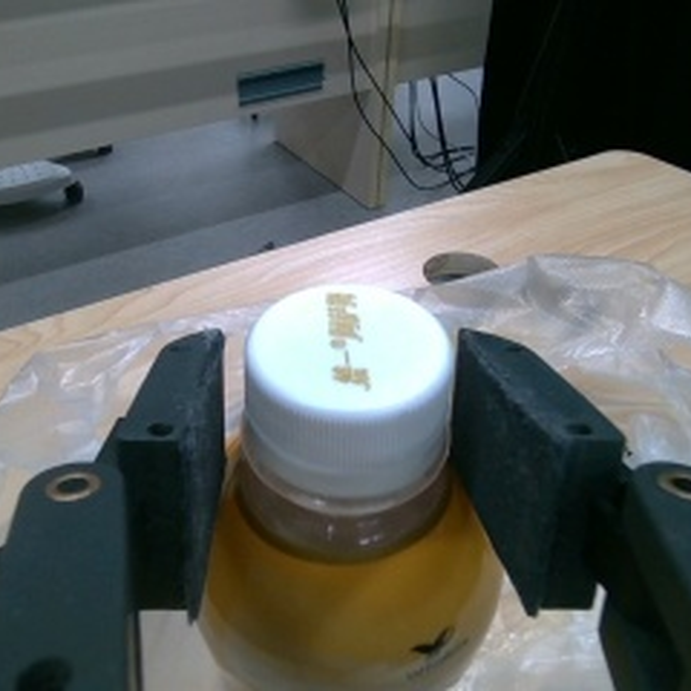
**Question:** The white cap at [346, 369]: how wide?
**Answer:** 0.9 inches.

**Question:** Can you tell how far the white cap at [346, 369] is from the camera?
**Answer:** 2.9 inches.

